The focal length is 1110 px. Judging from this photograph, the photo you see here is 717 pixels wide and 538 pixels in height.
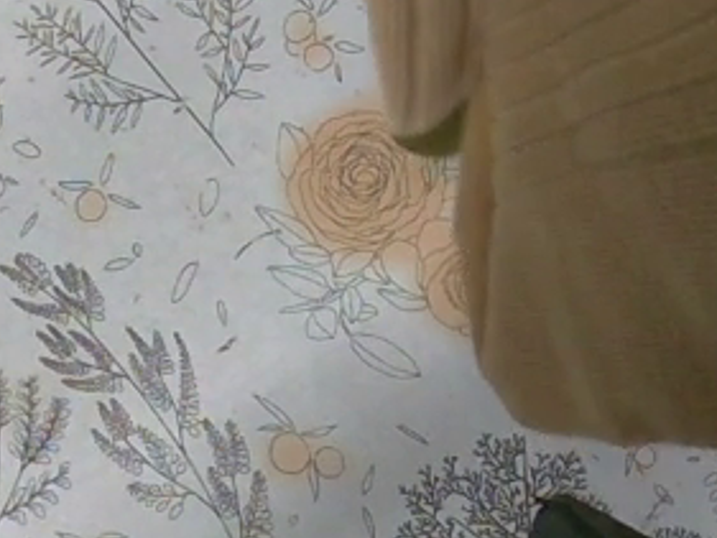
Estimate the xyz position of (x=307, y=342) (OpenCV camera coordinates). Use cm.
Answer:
(-1.5, 2.1, 30.2)

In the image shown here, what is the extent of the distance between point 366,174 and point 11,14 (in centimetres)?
11.4

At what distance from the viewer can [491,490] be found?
295mm

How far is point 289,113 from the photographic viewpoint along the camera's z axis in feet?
1.032

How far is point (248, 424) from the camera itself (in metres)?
0.298

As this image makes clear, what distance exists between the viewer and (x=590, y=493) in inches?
11.61

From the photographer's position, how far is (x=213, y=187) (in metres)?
0.311

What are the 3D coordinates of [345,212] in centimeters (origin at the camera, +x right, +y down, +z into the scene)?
(-0.5, -1.5, 30.9)

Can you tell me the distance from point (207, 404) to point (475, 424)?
7.2 cm

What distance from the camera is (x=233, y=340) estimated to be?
302 millimetres

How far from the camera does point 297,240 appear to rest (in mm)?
308

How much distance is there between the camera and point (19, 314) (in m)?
0.303

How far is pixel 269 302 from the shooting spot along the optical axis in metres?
0.304

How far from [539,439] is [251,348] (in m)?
0.081

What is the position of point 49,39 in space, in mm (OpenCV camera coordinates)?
(-90, -66, 319)

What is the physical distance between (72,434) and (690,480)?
0.541ft

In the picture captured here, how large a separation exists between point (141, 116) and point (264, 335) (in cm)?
7.2
